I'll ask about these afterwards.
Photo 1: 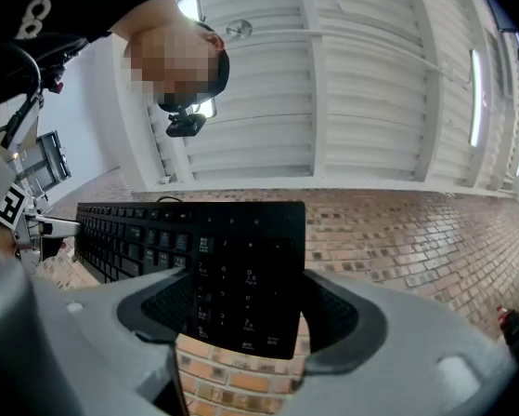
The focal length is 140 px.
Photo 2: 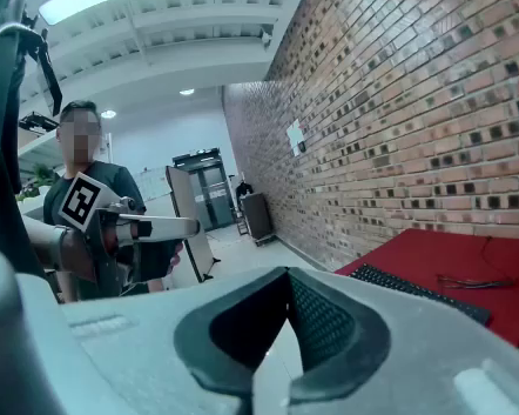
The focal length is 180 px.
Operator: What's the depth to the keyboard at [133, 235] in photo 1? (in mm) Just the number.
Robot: 110
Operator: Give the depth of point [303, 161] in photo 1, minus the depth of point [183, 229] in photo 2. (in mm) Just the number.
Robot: 1279
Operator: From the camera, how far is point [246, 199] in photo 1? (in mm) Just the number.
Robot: 1077
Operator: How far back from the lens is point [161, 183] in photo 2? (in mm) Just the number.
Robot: 2357
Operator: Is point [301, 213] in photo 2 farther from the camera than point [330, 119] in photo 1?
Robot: yes
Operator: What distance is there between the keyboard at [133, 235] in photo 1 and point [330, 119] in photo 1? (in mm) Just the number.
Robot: 1684
